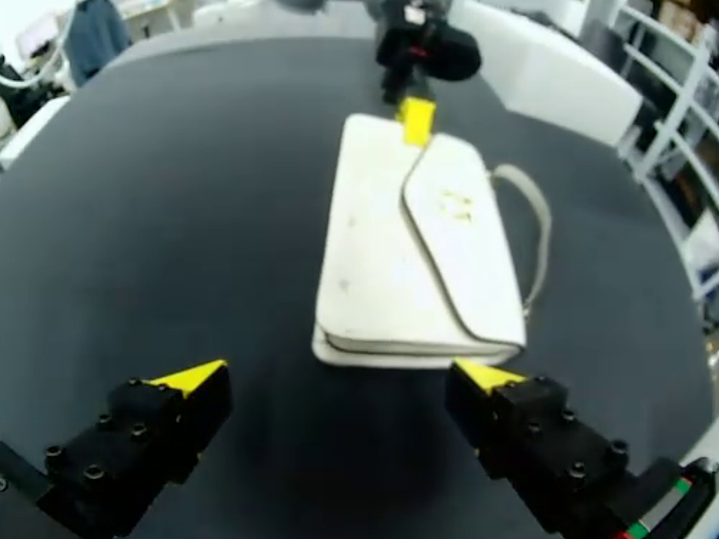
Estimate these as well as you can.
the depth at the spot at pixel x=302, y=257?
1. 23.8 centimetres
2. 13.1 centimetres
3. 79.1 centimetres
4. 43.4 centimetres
1
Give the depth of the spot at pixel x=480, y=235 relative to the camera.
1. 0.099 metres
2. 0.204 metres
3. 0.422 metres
2
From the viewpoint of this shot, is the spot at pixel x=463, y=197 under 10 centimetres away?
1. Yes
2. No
2
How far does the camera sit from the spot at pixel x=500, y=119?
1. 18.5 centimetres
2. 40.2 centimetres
2
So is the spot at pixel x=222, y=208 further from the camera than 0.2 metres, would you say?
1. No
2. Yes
2
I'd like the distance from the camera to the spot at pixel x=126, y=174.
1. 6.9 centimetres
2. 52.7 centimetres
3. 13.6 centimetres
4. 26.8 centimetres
4
